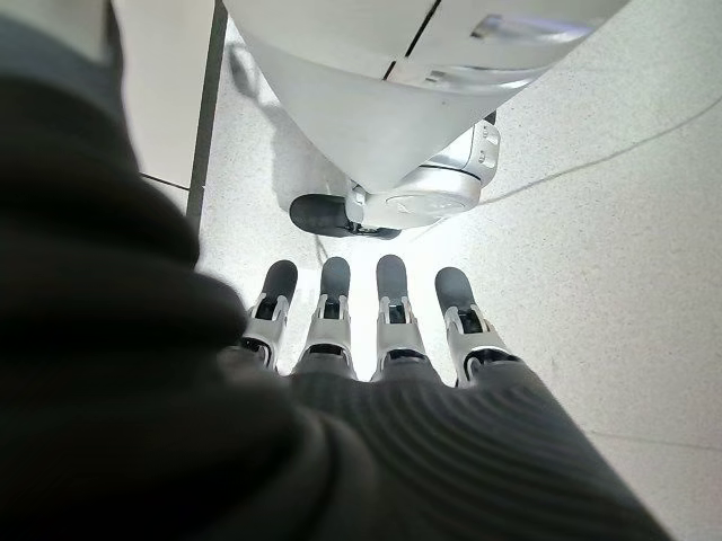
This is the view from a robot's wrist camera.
### what is distance of the point at [177, 81] to the camera
Answer in inches. Digits only.
14.8

### From the camera, how far is the point at [642, 143] in inches? Digits only.
19.3

### Depth to the point at [595, 54], please. Answer in inches. Digits only.
19.3

### Distance from the point at [305, 143] to the point at [378, 229] in inches? Digits only.
6.5

### What distance is the point at [544, 88] from the camera at in inches? Digits only.
19.3

### Distance of the point at [378, 229] from the lens in inches? Digits only.
19.4

